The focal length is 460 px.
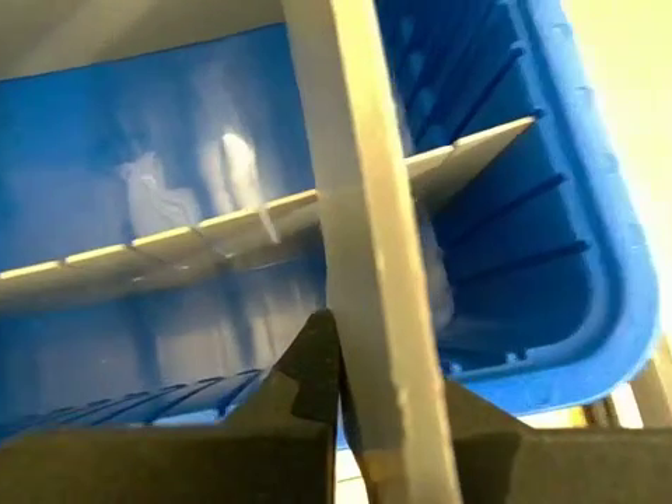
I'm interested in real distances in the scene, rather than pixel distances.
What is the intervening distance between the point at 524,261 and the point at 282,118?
0.727 feet

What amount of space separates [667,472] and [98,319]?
0.359 m

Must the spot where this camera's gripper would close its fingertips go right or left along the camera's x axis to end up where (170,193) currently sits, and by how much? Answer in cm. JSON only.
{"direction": "left", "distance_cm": 13.6}

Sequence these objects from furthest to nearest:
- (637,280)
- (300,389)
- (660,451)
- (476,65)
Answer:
(476,65) → (637,280) → (300,389) → (660,451)

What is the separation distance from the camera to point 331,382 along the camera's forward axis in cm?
7.0

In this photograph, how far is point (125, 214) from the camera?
35.1 cm

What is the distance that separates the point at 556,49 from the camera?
0.652 ft

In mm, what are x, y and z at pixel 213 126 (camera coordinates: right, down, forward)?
(-102, -103, 364)

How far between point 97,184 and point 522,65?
31.8 cm

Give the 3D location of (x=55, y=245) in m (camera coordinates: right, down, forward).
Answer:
(-0.225, -0.005, 0.342)

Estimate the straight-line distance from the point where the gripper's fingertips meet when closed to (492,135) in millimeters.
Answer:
132

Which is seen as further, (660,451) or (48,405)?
(48,405)

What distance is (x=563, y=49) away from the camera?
0.199 metres

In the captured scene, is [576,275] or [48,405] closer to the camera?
[576,275]

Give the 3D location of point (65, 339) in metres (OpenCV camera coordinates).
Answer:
(-0.206, 0.067, 0.325)

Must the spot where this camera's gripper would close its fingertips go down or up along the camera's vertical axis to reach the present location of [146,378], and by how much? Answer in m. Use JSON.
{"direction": "down", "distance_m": 0.076}

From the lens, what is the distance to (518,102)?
0.214m

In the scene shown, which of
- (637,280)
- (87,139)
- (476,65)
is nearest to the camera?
(637,280)

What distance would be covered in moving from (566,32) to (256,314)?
0.819 ft

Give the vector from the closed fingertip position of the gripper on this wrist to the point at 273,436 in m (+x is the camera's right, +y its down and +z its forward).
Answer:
(-0.006, -0.004, -0.075)

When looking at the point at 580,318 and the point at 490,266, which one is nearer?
the point at 580,318

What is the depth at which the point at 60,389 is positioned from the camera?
1.045ft

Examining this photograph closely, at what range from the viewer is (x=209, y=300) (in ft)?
1.090

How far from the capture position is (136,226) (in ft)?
1.139

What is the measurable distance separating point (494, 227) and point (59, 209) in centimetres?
32.8

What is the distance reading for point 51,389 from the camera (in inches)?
12.53

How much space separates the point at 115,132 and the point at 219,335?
7.56 inches
